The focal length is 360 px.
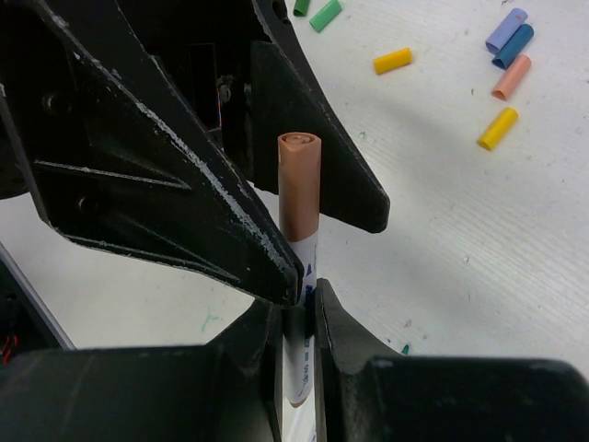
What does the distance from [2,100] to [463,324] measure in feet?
0.91

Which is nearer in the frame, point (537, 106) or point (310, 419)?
point (537, 106)

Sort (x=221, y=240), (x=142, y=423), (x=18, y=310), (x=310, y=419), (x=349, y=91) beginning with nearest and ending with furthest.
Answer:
(x=142, y=423)
(x=221, y=240)
(x=310, y=419)
(x=349, y=91)
(x=18, y=310)

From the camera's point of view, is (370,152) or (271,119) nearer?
(271,119)

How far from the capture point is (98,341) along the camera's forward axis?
1.334ft

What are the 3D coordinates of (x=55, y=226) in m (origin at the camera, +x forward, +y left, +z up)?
(0.106, 0.073, 0.000)

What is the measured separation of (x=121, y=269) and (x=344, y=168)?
36.6 cm

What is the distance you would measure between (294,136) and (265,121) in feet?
0.08

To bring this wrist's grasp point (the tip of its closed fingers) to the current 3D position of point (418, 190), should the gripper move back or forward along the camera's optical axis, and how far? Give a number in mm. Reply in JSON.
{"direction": "forward", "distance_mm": 136}

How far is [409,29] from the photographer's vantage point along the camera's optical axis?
11.89 inches

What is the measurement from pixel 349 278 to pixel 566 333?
15.3 centimetres

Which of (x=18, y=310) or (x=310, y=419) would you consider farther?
(x=18, y=310)

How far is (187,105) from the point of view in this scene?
0.09m

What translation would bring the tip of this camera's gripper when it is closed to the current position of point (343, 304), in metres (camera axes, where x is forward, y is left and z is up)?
(0.150, -0.036, -0.046)

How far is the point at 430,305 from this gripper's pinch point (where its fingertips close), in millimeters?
163

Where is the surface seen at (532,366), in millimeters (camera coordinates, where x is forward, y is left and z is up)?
(34, -22, -13)

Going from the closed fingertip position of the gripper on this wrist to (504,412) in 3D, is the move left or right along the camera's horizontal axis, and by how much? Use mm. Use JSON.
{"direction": "right", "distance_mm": 19}

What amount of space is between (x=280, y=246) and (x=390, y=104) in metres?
0.26

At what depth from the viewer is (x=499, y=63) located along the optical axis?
26.9cm

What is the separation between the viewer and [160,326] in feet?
1.22

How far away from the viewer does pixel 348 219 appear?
122 millimetres

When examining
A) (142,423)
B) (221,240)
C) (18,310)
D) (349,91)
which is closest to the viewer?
(142,423)

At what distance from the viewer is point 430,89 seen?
0.952ft

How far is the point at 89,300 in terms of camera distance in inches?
16.50

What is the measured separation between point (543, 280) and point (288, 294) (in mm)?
232

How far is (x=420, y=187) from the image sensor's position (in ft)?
0.94

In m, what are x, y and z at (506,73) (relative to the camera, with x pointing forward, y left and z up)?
(0.264, -0.151, 0.113)
